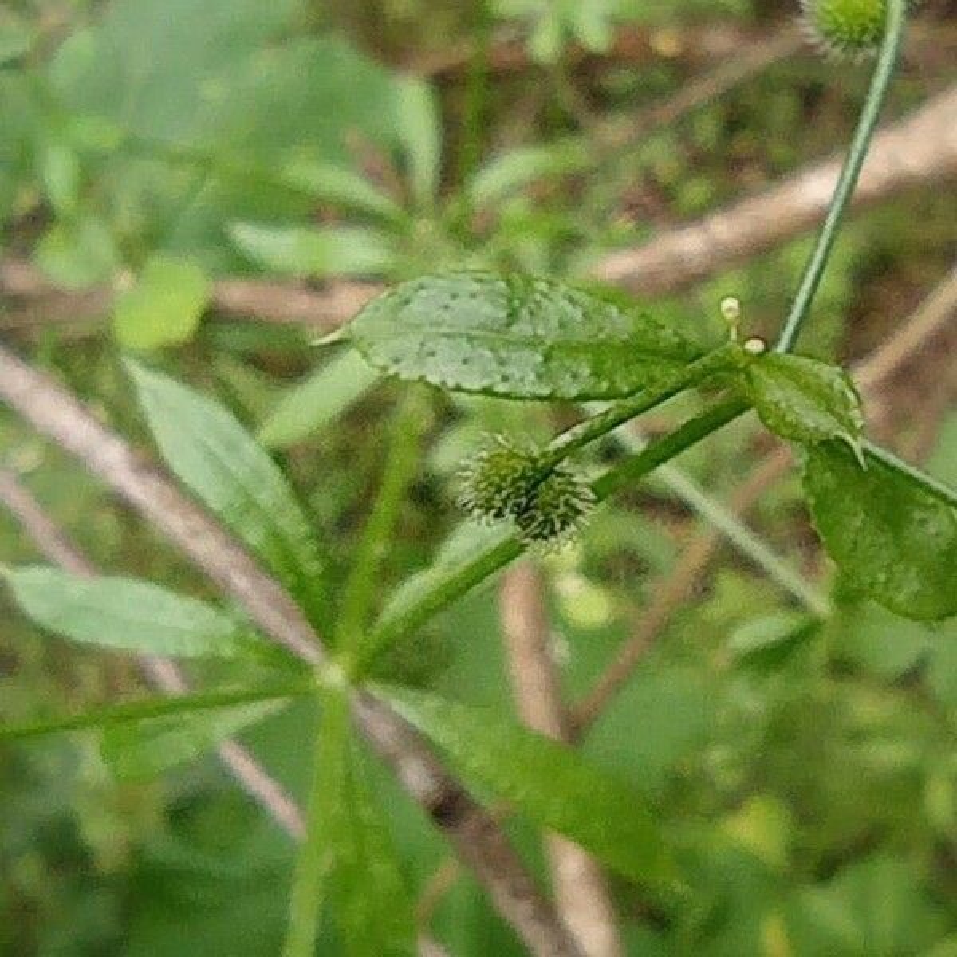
**Question:** Any idea how wide the lance-shaped leaf @ [517, 338] is? No need to be exact. Spell it out.
**Answer:** Five millimetres

**Question:** I'd like the real length of the lance-shaped leaf @ [517, 338], please. No need to be exact. Spell it out.
**Answer:** Fourteen millimetres

**Question:** Along the viewing direction, how far away is the thin green stem @ [514, 546]? No need to be exact. Spell it out.
**Answer:** One hundred twenty-five millimetres

**Question:** The thin green stem @ [514, 546] — how wide is it in reality? No need to be exact. Spell it out.
**Answer:** One millimetre

**Question:** How far off is the bristly green fruit @ [525, 493] from whoever took this picture? No need to be exact. Spell it out.
**Answer:** One hundred sixteen millimetres

